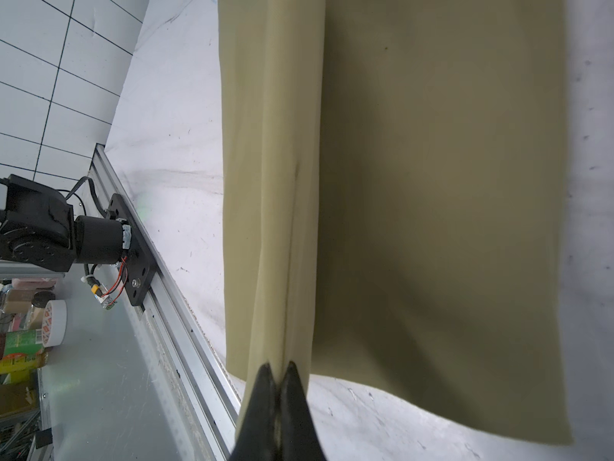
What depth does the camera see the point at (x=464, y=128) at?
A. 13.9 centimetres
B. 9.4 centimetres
A. 13.9 centimetres

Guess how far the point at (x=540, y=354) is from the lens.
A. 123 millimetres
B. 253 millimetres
A. 123 millimetres

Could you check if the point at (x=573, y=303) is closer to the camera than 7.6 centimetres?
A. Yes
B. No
B. No

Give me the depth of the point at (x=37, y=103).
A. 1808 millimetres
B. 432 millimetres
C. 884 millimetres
B. 432 millimetres

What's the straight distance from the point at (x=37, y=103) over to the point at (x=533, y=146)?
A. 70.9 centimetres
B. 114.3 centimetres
A. 70.9 centimetres

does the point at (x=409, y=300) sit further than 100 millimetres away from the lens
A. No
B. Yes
B. Yes

